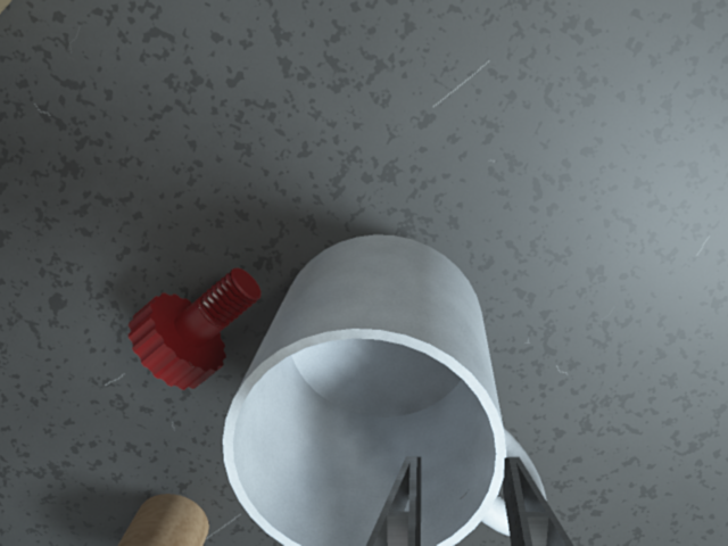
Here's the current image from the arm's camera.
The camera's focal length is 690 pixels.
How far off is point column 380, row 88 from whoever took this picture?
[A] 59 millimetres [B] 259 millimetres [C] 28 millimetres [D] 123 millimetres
[B]
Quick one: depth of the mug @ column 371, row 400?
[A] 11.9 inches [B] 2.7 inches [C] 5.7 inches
[A]
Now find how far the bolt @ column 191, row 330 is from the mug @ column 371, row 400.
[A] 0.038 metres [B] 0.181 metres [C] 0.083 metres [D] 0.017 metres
[C]
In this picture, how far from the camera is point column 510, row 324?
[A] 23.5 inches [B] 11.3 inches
[B]
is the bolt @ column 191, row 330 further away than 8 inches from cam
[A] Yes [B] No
[A]
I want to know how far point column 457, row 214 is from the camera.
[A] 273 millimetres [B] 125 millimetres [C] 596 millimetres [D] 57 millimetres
[A]
